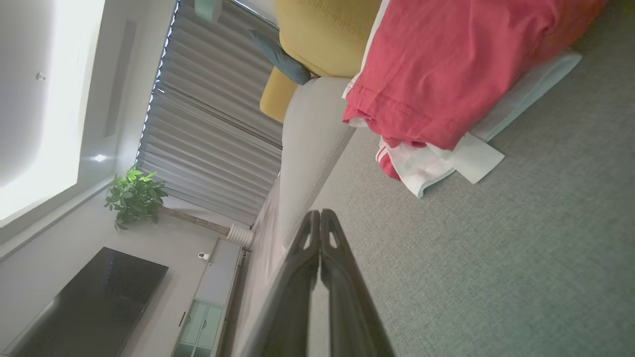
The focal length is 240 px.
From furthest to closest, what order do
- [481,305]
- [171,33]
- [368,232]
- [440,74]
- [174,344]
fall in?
[171,33]
[174,344]
[368,232]
[440,74]
[481,305]

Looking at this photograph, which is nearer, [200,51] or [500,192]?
[500,192]

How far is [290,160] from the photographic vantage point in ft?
3.303

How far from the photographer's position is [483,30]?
138 mm

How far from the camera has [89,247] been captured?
2635 mm

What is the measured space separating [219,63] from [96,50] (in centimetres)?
133.7

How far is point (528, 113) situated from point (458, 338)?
0.144m

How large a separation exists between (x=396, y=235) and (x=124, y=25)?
389.4cm

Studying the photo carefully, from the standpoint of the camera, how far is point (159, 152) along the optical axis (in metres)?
3.755

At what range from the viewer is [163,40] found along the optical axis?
308.6 cm

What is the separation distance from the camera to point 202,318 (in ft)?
7.495

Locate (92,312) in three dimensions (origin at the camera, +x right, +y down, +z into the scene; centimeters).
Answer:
(-200.2, 101.6, 208.1)

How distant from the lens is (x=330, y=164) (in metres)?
0.650

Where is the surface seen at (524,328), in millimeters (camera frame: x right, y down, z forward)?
(102, 64, 116)

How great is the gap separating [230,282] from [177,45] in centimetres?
314.9

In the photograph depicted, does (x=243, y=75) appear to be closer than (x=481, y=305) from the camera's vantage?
No

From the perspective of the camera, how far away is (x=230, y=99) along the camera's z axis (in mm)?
3522

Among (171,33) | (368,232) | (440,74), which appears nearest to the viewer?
(440,74)

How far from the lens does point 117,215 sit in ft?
9.828

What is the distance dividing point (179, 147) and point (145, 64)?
3.797ft

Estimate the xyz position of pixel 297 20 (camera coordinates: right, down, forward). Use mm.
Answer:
(-49, -424, 572)

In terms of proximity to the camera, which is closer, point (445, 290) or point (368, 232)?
point (445, 290)

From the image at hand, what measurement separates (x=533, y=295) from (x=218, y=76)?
13.091 ft
